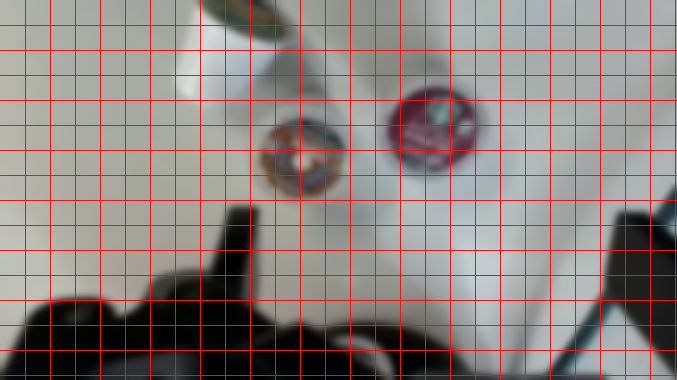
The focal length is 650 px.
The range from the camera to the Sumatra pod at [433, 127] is 294mm.
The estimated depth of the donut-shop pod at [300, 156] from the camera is 300mm.
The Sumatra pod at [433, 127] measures 48mm across.
